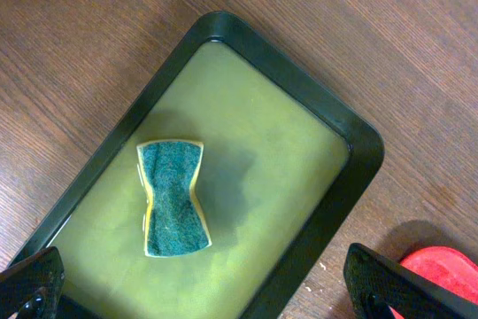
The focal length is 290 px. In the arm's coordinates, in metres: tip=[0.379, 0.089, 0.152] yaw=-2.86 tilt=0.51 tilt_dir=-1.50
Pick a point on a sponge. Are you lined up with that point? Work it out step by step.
Sponge: pixel (176, 233)
Going straight down, the gripper lands at: (186, 209)
Offset right in the picture ≈ -0.007 m
Offset up in the picture ≈ -0.018 m
Picture right, in the arm's axes = (cos(yaw), sin(yaw)) = (cos(-2.86), sin(-2.86)) = (-0.961, -0.278)
Picture up, in the arm's axes = (-sin(yaw), cos(yaw)) = (0.278, -0.961)
Move = offset right * picture right + offset up * picture up = -0.007 * (-0.961, -0.278) + (-0.018) * (0.278, -0.961) = (0.002, 0.019) m
New position = tip + move = (0.379, 0.089) + (0.002, 0.019) = (0.381, 0.108) m
Length of the move = sqrt(0.002^2 + 0.019^2) = 0.019 m
Lined up (within 0.02 m)? 0.019 < 0.02, so yes
